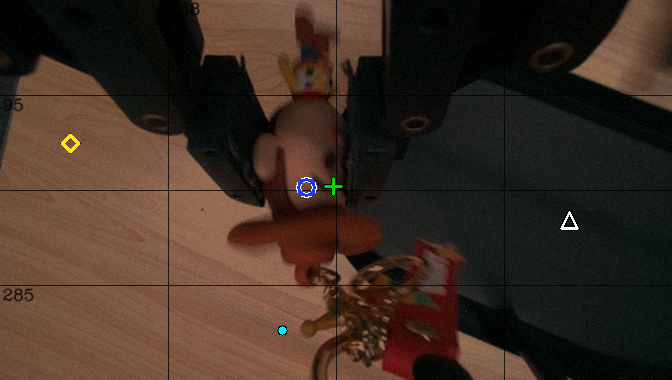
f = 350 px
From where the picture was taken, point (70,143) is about 24.7 cm away.
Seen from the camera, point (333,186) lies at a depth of 9.4 cm.
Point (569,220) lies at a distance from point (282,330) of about 20.3 cm.
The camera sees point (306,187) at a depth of 9.1 cm.
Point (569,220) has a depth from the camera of 21.4 cm.
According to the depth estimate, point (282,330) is 24.4 cm from the camera.
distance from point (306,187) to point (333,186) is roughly 0.8 cm
